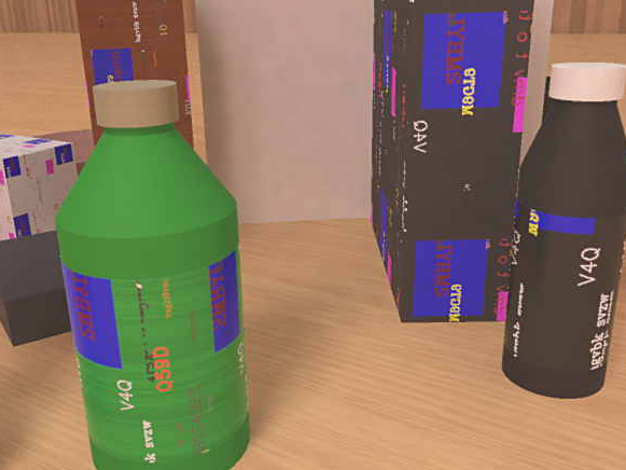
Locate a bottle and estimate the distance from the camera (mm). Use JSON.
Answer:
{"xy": [570, 236], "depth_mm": 296}

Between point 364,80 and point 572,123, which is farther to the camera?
point 364,80

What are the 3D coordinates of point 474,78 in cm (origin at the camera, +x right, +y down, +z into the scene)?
(8.3, -8.1, 35.1)

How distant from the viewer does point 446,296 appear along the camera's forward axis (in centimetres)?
39.2

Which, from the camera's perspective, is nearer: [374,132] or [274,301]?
[274,301]

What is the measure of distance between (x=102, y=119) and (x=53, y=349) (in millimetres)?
187

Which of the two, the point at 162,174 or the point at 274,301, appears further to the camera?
the point at 274,301

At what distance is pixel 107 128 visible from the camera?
24.0cm

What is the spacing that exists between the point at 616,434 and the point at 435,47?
0.661 ft

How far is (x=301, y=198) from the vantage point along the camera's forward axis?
0.577 meters

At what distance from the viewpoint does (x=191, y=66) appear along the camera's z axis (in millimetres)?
1967

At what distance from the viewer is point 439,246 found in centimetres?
38.2

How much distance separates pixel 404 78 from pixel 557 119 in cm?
9.7

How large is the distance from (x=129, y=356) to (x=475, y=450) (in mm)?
151

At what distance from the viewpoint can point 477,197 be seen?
0.372 meters

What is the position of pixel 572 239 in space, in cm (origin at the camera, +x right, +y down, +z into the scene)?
(11.3, 0.2, 29.7)

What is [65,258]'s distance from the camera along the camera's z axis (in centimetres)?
24.2

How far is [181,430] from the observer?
0.255 m
